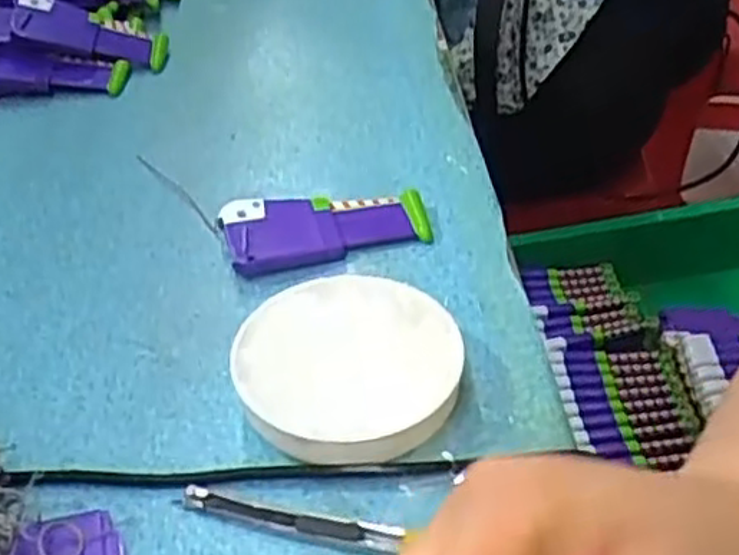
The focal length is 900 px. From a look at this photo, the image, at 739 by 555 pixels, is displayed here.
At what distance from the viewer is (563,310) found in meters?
0.837

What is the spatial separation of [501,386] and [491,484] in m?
0.226

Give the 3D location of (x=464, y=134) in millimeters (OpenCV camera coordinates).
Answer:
(64, -98, 612)

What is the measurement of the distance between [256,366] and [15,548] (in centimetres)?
12.9

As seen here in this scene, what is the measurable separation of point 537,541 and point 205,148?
45.1 cm

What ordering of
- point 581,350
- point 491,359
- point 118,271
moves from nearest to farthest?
point 491,359 → point 118,271 → point 581,350

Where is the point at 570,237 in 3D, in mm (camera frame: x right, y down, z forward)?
(192, -39, 874)

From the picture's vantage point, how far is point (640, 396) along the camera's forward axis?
76.3 centimetres

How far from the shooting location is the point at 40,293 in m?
0.507

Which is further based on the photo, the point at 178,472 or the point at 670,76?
the point at 670,76

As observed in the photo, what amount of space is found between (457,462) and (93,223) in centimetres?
29.0

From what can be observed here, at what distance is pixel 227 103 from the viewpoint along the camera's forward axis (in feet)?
2.136

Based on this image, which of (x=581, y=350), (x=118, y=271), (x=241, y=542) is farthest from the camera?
(x=581, y=350)

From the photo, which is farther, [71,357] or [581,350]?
[581,350]

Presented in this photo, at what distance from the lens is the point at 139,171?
593 mm

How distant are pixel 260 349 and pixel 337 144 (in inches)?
8.74

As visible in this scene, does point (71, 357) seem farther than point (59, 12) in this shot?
No

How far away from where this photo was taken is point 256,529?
389 mm

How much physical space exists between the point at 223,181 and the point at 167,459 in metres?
0.222

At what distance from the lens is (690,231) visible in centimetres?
89.0

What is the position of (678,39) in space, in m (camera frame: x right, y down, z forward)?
(0.314, -0.244, 0.922)

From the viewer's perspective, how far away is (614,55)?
87.6cm

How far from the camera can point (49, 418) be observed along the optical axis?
17.43 inches
